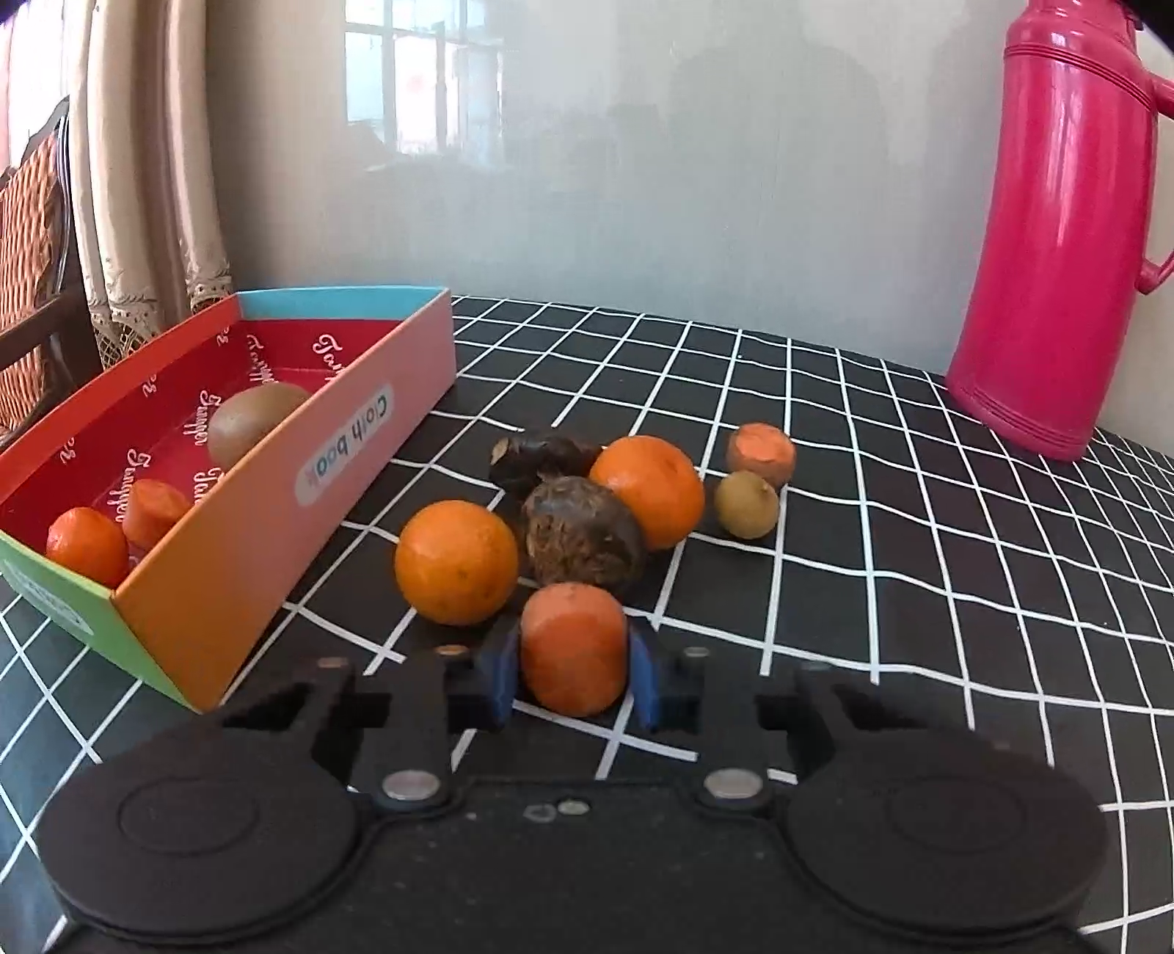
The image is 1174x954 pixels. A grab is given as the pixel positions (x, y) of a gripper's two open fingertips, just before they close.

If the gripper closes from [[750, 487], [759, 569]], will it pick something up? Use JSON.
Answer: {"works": true}

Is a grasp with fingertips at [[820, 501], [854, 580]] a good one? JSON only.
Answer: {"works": false, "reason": "misses"}

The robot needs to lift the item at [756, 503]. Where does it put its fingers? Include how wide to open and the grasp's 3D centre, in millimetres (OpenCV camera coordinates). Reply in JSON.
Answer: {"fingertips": [[693, 513], [789, 538]], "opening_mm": 40, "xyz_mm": [65, 11, 208]}

